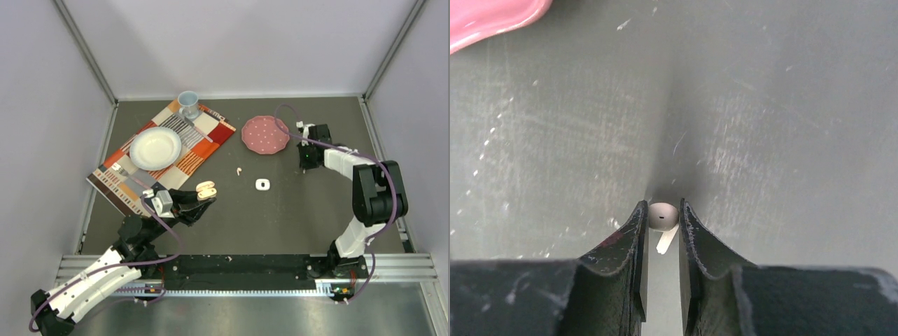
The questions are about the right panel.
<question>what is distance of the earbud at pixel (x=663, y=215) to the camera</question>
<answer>About 141 millimetres.</answer>
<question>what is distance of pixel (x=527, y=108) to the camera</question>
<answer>About 142 millimetres.</answer>
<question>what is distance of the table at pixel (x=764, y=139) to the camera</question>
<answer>About 146 millimetres.</answer>
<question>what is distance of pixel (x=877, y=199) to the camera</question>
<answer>About 156 millimetres.</answer>
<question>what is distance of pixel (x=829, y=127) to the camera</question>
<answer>About 144 millimetres.</answer>
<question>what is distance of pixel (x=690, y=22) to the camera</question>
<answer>About 130 millimetres.</answer>
